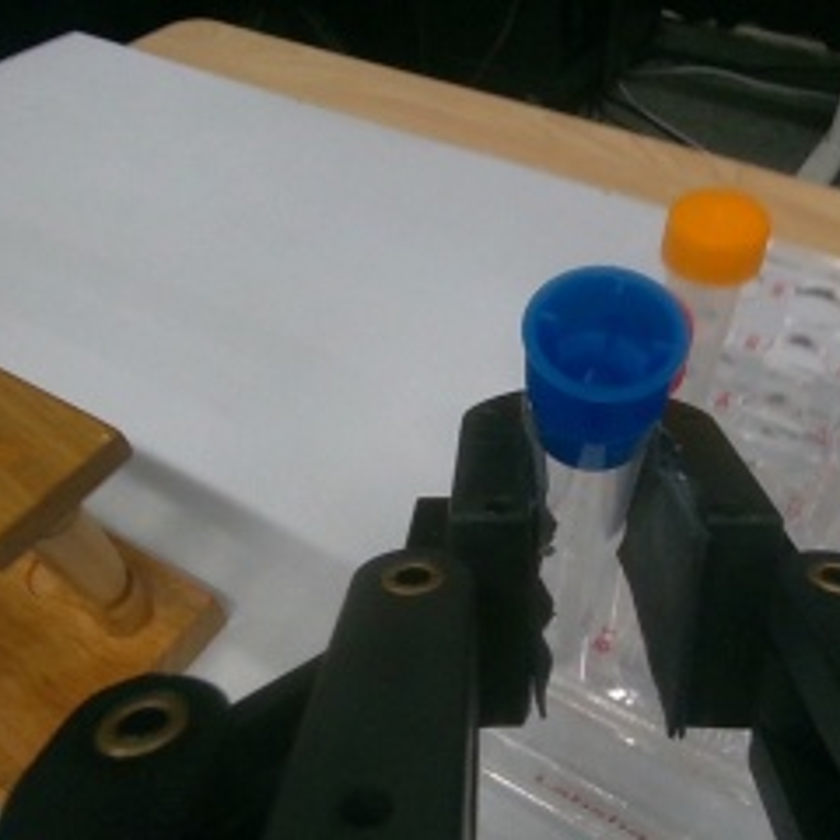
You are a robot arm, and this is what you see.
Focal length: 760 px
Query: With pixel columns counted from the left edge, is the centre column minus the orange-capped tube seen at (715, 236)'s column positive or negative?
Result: Negative.
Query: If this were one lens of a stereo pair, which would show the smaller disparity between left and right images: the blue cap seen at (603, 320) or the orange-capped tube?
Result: The orange-capped tube.
